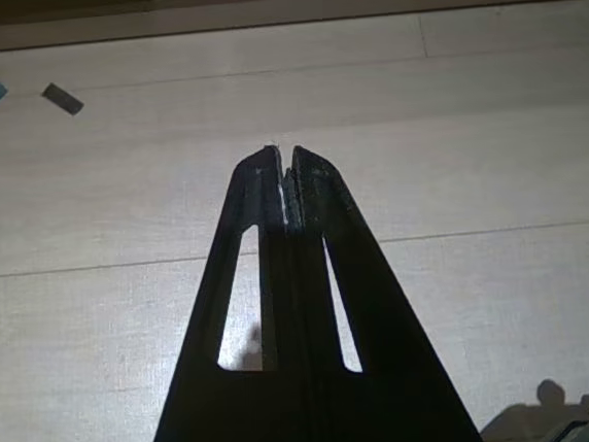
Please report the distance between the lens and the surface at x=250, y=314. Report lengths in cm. about 65.7 centimetres
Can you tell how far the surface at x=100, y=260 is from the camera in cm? about 66.1 centimetres
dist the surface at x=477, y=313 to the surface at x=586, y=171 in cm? about 19.1 centimetres
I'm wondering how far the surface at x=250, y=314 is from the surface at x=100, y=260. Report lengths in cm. about 16.1 centimetres
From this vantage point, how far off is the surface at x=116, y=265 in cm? about 66.1 centimetres
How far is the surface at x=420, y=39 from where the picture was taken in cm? about 74.3 centimetres
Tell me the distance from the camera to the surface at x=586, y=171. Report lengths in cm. about 71.9 centimetres
